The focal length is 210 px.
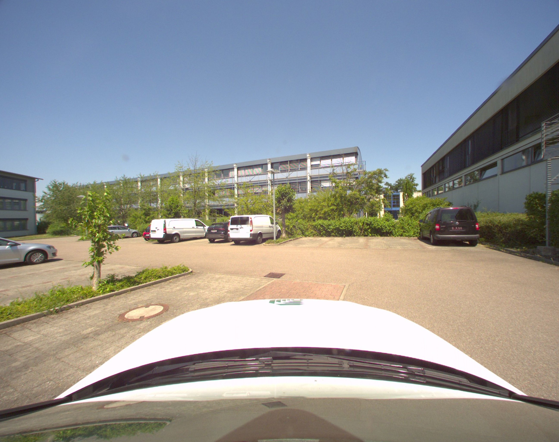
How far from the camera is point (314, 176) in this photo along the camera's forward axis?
93.0ft

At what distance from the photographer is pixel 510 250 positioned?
787 cm

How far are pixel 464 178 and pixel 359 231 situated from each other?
1198 cm

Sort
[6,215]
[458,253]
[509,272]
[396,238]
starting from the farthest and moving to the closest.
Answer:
[6,215], [396,238], [458,253], [509,272]

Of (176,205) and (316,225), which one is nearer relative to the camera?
(316,225)

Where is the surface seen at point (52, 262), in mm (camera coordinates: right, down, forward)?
(-10832, 2005, 9835)

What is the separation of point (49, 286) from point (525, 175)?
20.8 metres

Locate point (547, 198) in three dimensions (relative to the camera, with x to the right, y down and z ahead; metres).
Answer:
(8.54, -0.67, 6.78)

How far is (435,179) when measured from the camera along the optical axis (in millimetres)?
28142

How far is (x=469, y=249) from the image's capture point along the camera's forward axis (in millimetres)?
8610

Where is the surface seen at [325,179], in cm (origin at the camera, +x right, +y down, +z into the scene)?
(556, -530, 2778)

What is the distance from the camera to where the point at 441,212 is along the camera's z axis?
33.0ft

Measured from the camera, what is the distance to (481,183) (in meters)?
15.9

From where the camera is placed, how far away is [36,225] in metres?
36.9

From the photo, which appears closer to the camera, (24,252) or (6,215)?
(24,252)

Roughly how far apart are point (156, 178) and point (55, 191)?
1319 centimetres

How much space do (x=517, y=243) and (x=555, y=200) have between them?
8.03 feet

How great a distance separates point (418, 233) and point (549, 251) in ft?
23.0

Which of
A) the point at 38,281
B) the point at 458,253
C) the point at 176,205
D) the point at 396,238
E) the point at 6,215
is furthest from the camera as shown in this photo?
the point at 6,215

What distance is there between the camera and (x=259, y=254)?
9.65 m

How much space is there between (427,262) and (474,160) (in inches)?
654

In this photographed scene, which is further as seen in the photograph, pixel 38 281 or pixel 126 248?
pixel 126 248

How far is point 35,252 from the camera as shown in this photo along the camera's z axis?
31.0 feet
